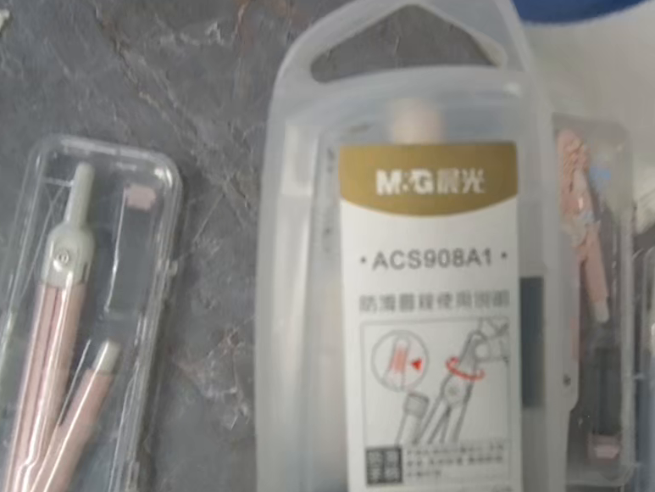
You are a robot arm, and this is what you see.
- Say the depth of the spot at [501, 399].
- The range from the camera to the spot at [501, 399] is 7.2cm.
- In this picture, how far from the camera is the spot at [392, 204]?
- The spot at [392, 204] has a depth from the camera of 7.4cm.
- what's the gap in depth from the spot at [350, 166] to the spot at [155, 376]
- The offset in depth of the spot at [155, 376] relative to the spot at [350, 166] is 12.9cm.
